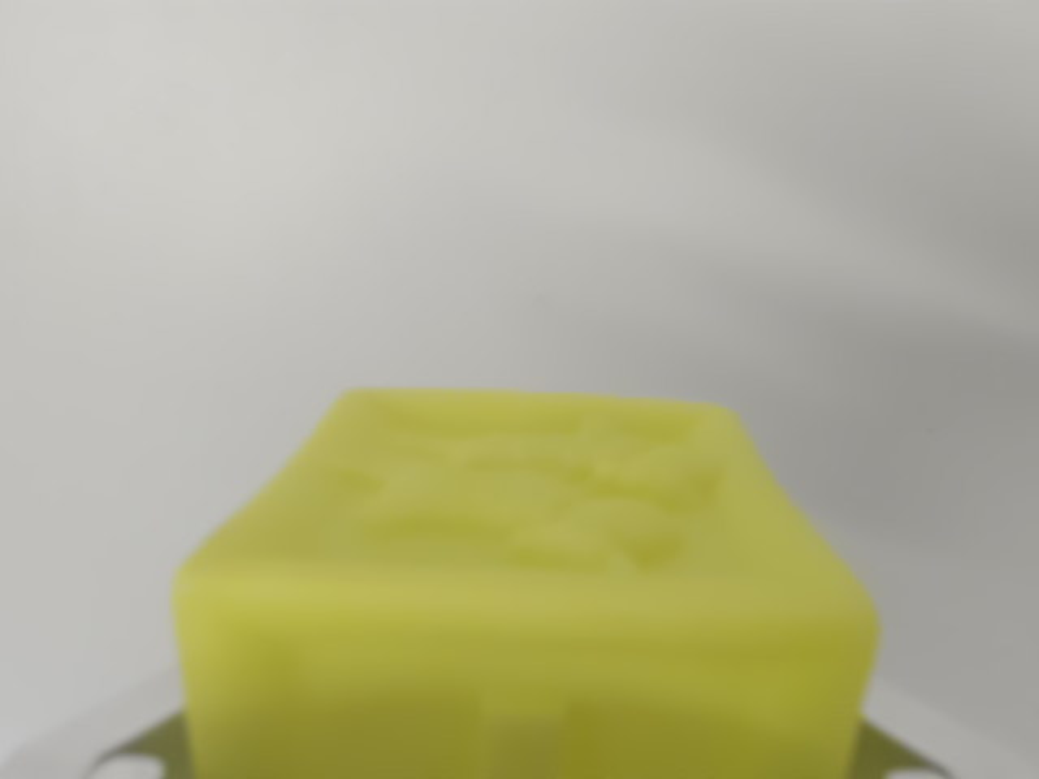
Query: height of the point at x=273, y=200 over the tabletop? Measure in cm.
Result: Approx. 0.0cm
